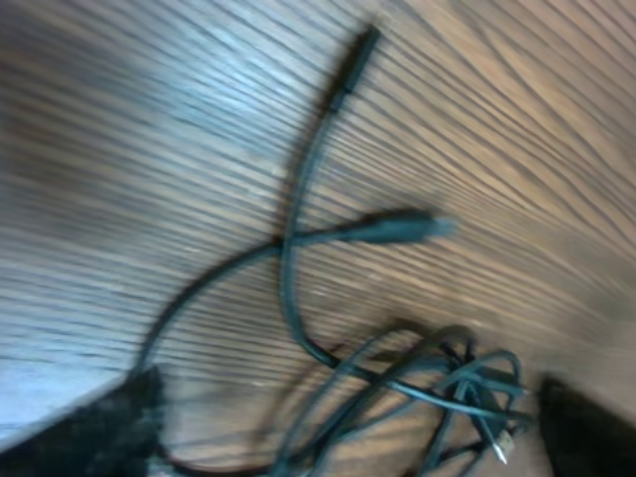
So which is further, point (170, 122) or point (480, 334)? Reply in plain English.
Looks like point (480, 334).

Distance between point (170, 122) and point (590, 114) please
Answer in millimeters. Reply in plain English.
198 millimetres

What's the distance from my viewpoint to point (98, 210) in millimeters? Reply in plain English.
The camera is 128 millimetres from point (98, 210).

